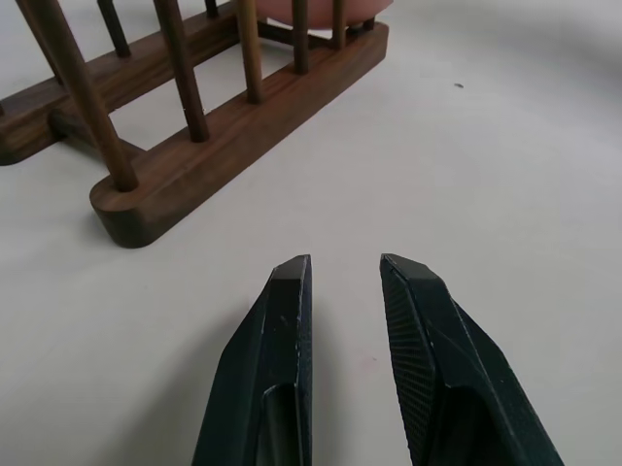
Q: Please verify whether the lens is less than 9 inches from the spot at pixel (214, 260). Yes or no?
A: yes
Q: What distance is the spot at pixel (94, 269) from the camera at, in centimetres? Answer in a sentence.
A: In camera coordinates, the spot at pixel (94, 269) has a depth of 14.0 centimetres.
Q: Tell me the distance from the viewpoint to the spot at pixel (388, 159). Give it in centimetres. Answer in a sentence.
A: The spot at pixel (388, 159) is at a depth of 18.3 centimetres.
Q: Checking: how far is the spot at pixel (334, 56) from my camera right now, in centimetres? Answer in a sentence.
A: Along the camera's viewing axis, the spot at pixel (334, 56) is 21.6 centimetres out.
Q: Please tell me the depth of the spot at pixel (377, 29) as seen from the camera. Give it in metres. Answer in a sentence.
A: Seen from the camera, the spot at pixel (377, 29) lies at a depth of 0.240 metres.
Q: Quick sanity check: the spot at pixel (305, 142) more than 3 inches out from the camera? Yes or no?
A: yes
